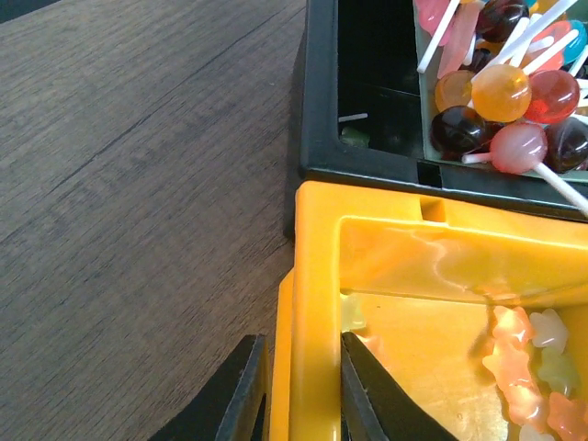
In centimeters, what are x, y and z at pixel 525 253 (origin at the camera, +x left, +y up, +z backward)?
(-6.7, -0.9, -10.6)

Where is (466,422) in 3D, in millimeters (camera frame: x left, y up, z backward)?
(-68, -80, -144)

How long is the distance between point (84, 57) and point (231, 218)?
108mm

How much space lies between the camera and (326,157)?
0.300 ft

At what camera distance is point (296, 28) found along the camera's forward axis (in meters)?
0.214

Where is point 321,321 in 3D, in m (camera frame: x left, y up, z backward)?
(-0.005, -0.021, -0.078)

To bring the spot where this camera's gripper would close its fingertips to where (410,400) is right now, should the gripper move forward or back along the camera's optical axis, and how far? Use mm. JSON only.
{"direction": "back", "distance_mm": 36}

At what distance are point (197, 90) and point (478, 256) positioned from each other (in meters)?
0.150

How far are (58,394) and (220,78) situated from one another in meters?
0.156

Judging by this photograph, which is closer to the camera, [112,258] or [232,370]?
[232,370]

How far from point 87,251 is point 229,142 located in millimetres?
79

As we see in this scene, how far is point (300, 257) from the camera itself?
0.272 feet

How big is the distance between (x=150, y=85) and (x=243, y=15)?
7.4cm

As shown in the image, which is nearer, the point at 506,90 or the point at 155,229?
the point at 506,90

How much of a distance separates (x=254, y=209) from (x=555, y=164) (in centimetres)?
11.4

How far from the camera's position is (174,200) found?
0.521 feet

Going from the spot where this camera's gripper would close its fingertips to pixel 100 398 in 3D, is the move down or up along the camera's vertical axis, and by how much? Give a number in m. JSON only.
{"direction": "down", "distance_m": 0.027}

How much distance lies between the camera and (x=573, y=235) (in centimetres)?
10.4

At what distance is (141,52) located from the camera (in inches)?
7.17

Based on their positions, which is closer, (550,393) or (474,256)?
(474,256)

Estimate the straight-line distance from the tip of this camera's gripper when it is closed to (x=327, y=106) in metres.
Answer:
0.067

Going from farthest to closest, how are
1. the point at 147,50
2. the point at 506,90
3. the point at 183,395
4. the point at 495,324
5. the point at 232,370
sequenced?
the point at 147,50
the point at 495,324
the point at 183,395
the point at 506,90
the point at 232,370

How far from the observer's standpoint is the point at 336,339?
7.8 cm

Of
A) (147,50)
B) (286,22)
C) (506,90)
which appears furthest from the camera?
(286,22)

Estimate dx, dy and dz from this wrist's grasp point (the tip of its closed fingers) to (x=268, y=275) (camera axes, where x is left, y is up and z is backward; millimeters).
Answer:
(13, 12, -62)

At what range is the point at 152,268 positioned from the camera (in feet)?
0.481

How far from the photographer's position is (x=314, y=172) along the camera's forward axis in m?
0.090
